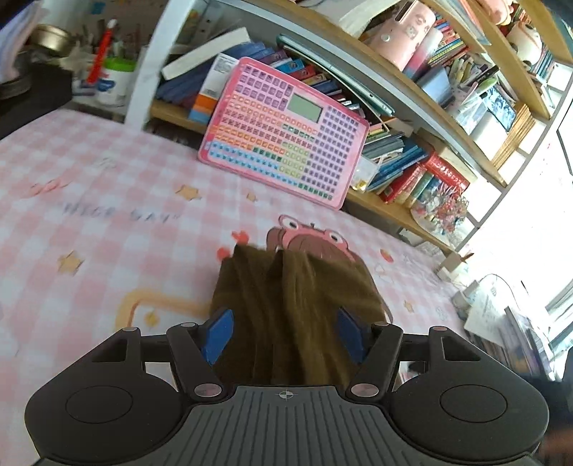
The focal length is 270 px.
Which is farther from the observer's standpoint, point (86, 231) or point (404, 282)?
point (404, 282)

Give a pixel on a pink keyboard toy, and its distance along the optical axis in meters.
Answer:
(287,132), 0.474 meters

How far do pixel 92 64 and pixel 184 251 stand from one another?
18.57 inches

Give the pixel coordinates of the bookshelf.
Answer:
[412,90]

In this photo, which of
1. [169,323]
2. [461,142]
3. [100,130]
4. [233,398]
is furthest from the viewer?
[461,142]

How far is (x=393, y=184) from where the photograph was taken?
66.9 centimetres

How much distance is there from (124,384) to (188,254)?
0.231 metres

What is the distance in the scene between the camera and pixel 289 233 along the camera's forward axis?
408mm

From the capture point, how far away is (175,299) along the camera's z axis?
22.8 cm

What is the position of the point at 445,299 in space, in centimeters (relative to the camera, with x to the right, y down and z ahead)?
(37.3, 12.1, 54.7)

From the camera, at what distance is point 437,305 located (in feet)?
1.643

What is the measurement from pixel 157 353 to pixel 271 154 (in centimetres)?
44.8

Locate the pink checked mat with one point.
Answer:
(107, 215)

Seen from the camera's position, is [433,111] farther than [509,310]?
Yes

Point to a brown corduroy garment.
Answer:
(292, 308)

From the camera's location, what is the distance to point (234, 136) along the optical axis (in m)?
0.440

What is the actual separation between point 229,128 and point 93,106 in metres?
0.338

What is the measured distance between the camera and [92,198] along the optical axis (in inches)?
9.90

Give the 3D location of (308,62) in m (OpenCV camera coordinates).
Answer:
(0.044, -0.374, 0.447)

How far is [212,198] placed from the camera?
373 millimetres

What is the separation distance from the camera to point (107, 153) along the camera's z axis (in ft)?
1.050
